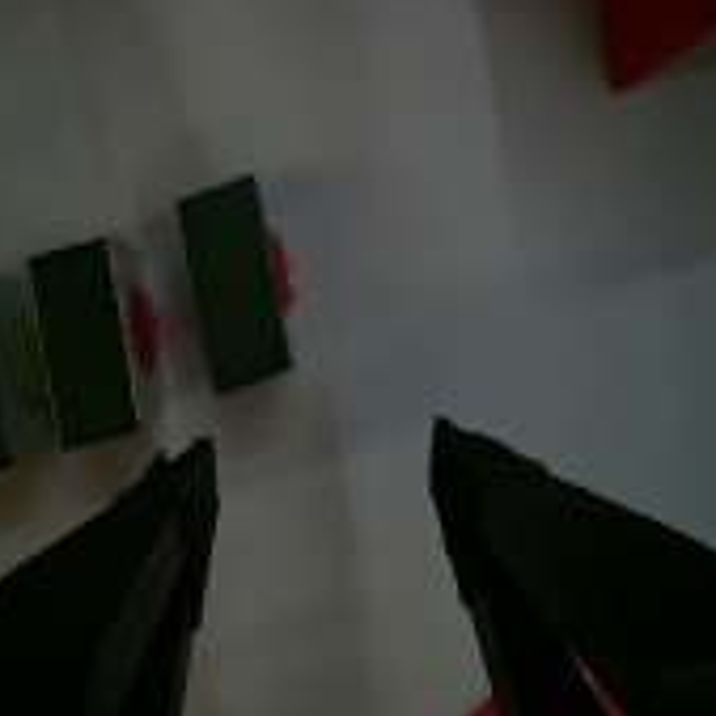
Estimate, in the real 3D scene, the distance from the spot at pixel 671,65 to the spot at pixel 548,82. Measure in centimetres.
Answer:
Around 3.4 centimetres
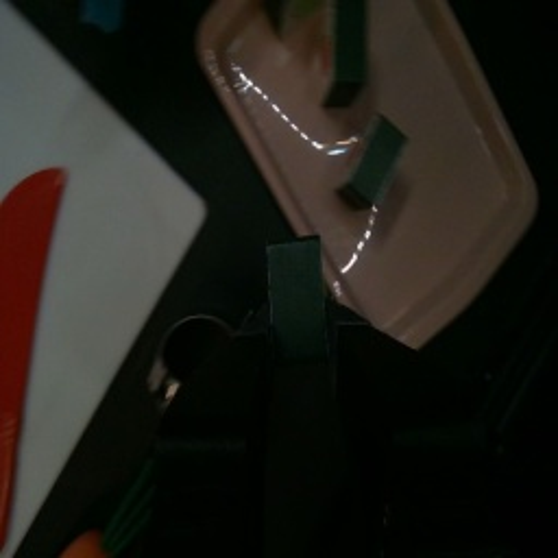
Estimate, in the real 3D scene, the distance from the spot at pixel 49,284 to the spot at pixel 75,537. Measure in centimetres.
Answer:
Around 13.1 centimetres
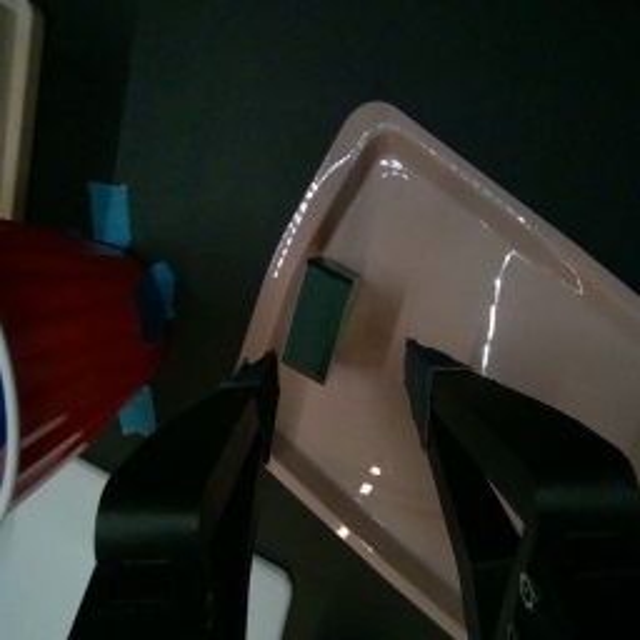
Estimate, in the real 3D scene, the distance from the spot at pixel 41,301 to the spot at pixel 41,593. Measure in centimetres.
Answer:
Around 21.1 centimetres
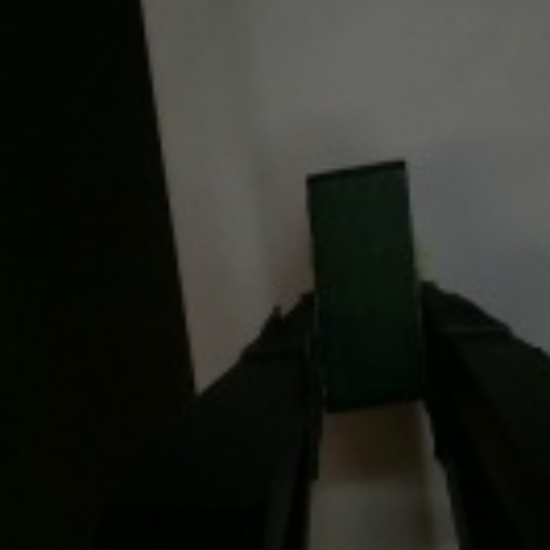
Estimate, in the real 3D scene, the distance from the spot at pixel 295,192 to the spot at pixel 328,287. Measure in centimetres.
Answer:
Around 5.1 centimetres
